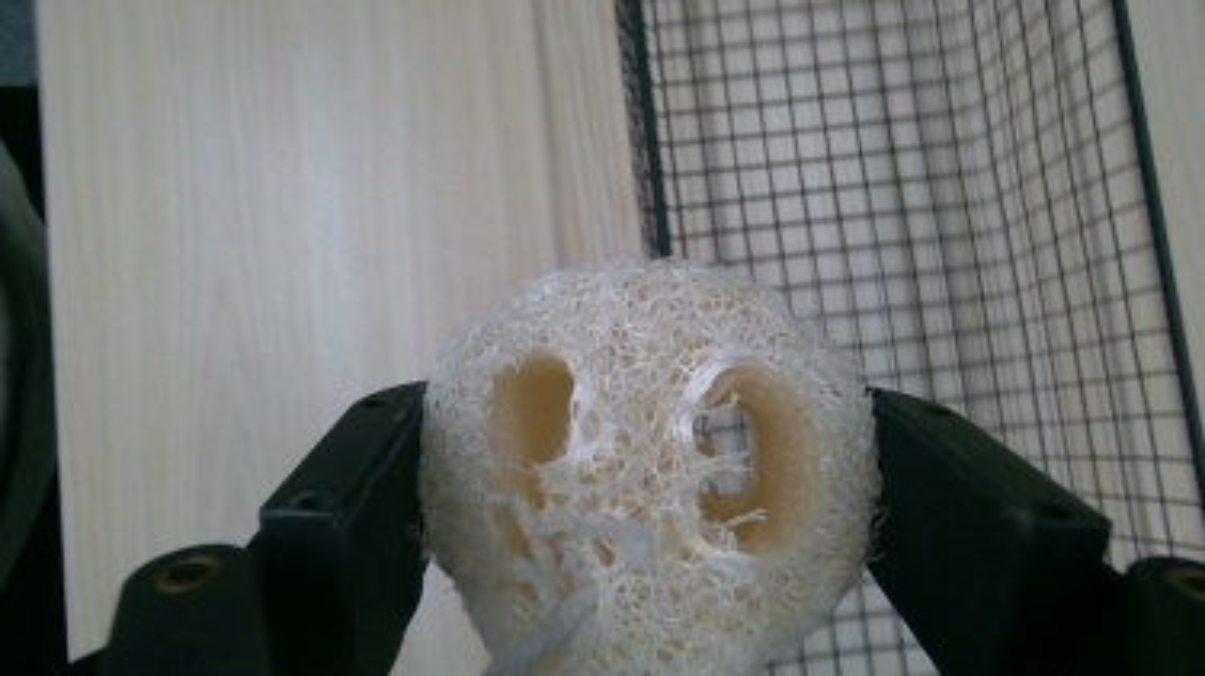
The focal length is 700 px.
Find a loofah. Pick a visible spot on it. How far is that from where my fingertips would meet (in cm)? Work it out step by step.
Where the fingertips would meet: at (630, 418), depth ≈ 11.2 cm
Loofah: at (648, 546), depth ≈ 8.1 cm
Ahead = object depth − fingertip depth = 8.1 − 11.2 = -3.1 cm
Right of the fingertips ≈ 0.0 cm
Down from the fingertips ≈ 1.3 cm
Total distance = √(ahead² + right² + down²) = √((-3.1)² + 0.0² + 1.3²) = 3.4 cm
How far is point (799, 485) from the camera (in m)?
0.084
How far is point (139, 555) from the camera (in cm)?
27.5
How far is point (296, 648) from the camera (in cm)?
7.0
